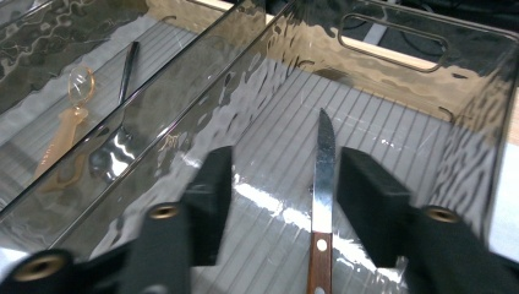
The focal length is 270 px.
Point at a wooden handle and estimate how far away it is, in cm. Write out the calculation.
Pixel: (320, 268)
Opposite edges: (310, 263), (331, 263)
Apparent size = 331 - 310 = 21 px
Physical size ≈ 1.3 cm
Distance from the camera = focal length * physical size / apparent size = 270 * 1.3 / 21 = 16.7 cm
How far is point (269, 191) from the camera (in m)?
0.202
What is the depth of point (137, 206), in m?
0.150
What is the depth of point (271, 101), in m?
0.250
